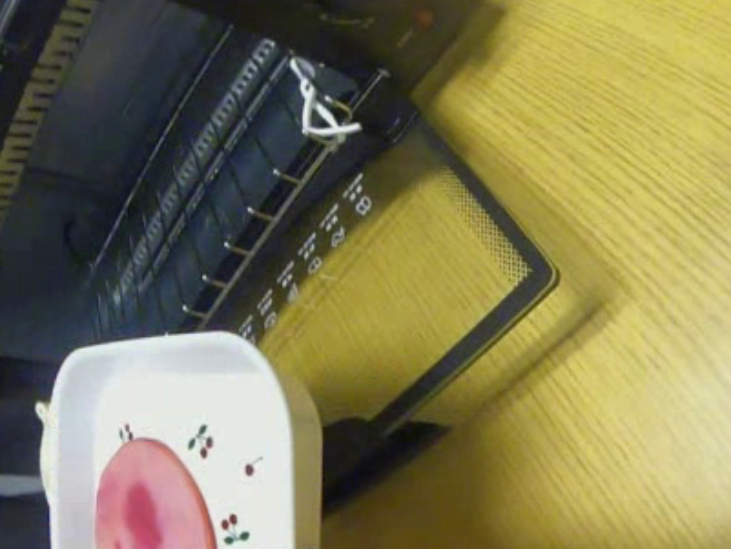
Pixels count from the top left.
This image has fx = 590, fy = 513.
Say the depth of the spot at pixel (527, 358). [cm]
20.1cm
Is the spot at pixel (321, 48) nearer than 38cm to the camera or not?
Yes
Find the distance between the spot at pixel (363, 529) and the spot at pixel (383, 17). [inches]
9.7in
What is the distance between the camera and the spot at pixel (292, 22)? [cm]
21.1cm
